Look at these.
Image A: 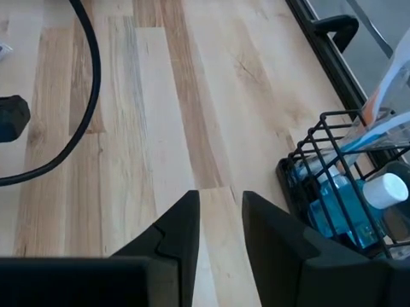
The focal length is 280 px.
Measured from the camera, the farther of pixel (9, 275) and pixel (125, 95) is pixel (125, 95).
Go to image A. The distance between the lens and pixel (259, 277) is 8.5 cm.
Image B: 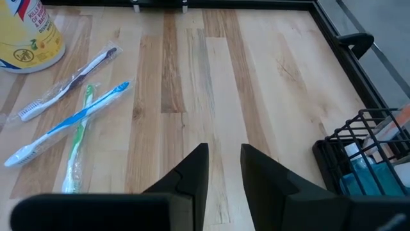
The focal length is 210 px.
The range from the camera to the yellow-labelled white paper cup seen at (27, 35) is 30.5 cm.
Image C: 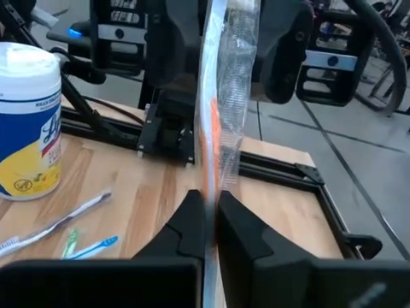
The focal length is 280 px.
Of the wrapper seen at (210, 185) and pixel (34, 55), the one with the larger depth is pixel (34, 55).
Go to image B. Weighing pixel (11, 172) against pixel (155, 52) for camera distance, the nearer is pixel (11, 172).
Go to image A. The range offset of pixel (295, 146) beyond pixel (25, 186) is 7.4 cm.
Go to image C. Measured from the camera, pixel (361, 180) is 263.9 cm away.
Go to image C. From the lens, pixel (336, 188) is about 242.4 cm away.
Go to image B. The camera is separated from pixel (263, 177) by 7.3 cm.
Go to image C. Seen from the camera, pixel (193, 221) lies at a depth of 7.7 cm.
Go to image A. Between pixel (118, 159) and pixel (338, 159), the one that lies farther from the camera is pixel (118, 159).
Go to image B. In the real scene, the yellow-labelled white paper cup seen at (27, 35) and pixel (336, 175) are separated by 48.1 cm, point to point.
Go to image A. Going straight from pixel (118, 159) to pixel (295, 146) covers 21.1 cm.
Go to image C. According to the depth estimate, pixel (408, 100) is 456.1 cm from the camera.
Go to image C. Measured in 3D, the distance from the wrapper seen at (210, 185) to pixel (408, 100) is 552.8 cm.
